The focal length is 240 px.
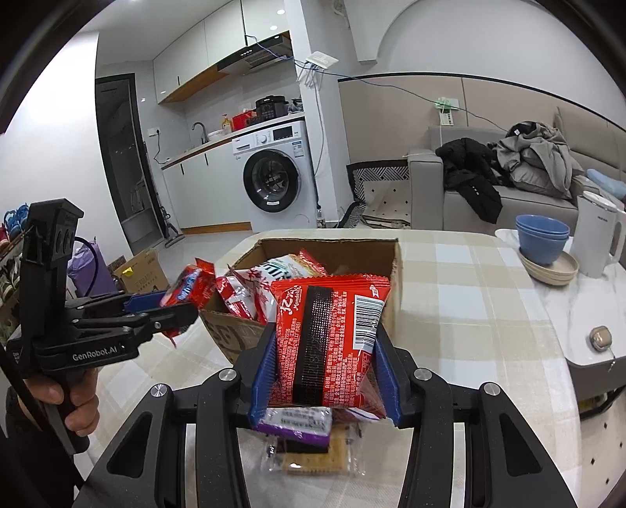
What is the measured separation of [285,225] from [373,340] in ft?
6.636

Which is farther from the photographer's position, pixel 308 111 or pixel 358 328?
pixel 308 111

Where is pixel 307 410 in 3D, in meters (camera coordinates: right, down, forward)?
(-0.012, 0.101, 0.152)

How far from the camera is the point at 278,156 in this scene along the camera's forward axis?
5.440 feet

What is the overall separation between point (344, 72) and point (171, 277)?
94.32 inches

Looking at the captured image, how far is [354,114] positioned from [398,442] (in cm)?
228.9

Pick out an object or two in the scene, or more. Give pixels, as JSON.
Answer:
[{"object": "clear cracker packet", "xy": [313, 457]}, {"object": "white kettle", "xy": [596, 234]}]

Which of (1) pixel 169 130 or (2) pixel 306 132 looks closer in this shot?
(2) pixel 306 132

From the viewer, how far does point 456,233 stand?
1.728ft

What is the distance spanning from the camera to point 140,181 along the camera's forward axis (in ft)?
7.814

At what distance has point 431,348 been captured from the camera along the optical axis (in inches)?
10.87

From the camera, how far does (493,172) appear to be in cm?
122.5

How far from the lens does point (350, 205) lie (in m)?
2.109

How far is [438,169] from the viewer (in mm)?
1181

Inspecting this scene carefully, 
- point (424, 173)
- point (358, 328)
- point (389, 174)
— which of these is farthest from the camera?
point (389, 174)

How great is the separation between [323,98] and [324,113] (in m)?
0.136

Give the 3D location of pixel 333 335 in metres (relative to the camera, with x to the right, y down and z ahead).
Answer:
(0.004, 0.028, 0.102)

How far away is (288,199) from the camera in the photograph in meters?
1.833
